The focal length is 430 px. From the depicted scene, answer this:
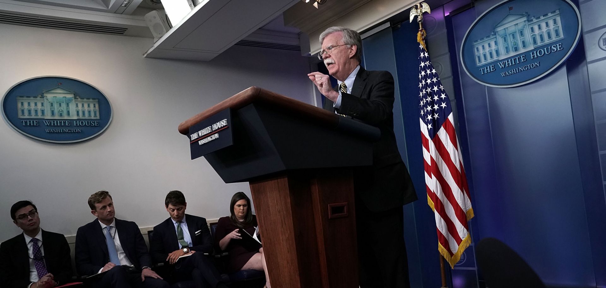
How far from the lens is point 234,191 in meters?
5.79

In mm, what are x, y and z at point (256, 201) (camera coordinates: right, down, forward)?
(-148, 182, 1358)

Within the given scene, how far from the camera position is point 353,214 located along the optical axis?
1354mm

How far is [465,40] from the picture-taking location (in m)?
4.21

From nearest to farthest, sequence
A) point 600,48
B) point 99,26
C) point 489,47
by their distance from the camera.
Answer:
1. point 600,48
2. point 489,47
3. point 99,26

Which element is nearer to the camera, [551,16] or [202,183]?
[551,16]

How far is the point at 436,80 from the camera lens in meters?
4.02

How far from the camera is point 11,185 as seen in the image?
441cm

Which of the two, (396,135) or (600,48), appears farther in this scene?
(396,135)

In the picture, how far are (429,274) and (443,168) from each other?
1233 mm

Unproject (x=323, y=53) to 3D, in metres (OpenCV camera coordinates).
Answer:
(0.08, -0.37, 1.74)

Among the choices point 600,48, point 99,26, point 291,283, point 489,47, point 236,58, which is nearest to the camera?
point 291,283

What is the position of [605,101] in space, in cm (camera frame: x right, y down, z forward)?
(227, -32, 323)

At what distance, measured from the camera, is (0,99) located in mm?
4484

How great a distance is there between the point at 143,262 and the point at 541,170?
3.81 metres

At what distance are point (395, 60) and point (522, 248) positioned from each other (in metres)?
2.21

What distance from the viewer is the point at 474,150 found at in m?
4.22

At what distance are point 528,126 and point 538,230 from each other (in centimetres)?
92

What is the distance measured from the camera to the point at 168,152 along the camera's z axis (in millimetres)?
5406

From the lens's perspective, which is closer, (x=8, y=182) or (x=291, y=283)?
(x=291, y=283)

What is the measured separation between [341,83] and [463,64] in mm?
2902

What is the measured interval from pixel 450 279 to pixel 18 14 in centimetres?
515

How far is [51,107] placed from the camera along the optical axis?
15.5ft
